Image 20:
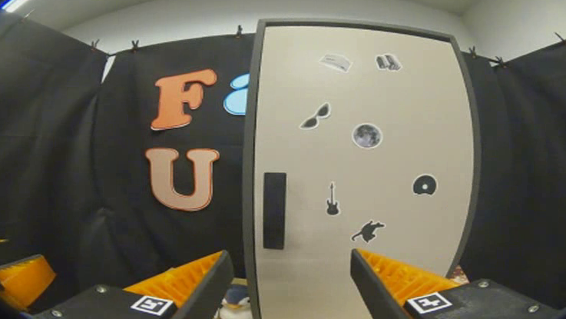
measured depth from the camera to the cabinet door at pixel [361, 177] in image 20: 379 mm.
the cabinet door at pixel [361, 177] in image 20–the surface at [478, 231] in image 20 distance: 1020 mm.
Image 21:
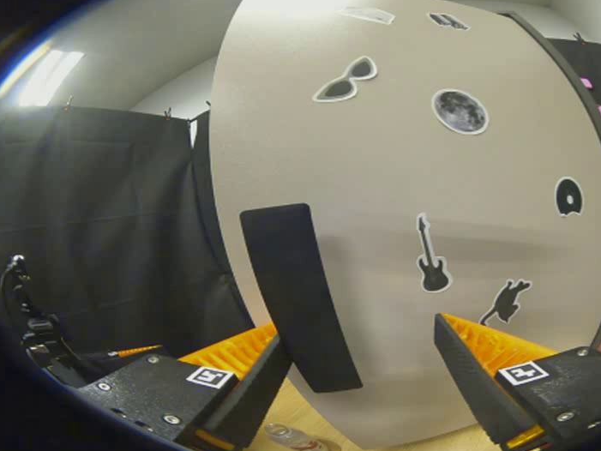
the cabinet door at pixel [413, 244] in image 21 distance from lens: 151 mm.
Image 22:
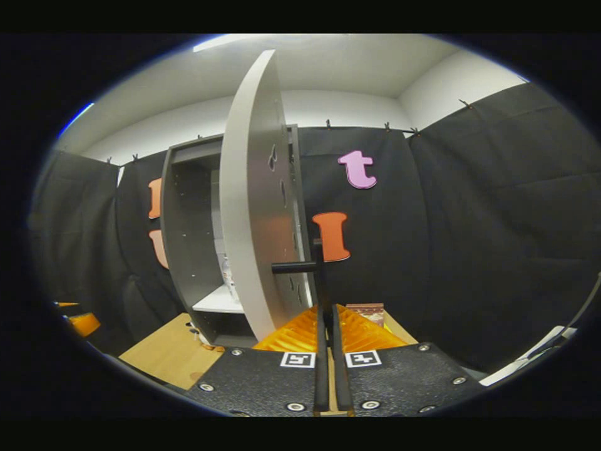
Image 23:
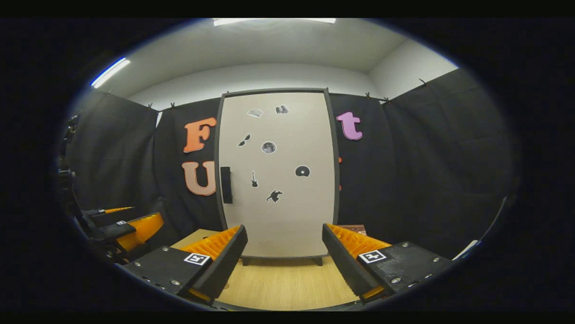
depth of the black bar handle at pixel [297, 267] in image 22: 101 mm.
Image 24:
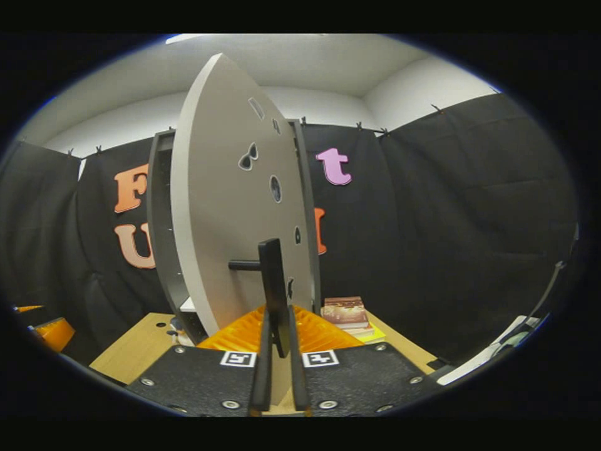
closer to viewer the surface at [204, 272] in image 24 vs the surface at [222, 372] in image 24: The surface at [222, 372] in image 24.
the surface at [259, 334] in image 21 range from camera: 133 mm.
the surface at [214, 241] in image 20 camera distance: 915 mm.
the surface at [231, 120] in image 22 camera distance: 77 mm.
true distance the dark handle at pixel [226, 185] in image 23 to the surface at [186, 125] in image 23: 857 mm.
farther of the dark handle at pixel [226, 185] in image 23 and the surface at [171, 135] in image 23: The surface at [171, 135] in image 23.
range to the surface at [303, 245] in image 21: 120 mm.
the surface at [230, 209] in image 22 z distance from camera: 78 mm.
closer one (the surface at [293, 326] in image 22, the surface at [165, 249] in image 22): The surface at [293, 326] in image 22.
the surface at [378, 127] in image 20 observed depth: 378 mm.
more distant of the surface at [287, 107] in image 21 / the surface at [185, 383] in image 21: The surface at [287, 107] in image 21.
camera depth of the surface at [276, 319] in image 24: 99 mm.
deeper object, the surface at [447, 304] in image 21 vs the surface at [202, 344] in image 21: The surface at [202, 344] in image 21.
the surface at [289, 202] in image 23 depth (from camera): 440 mm.
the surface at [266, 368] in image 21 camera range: 104 mm.
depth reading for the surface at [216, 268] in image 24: 84 mm.
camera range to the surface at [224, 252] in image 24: 91 mm.
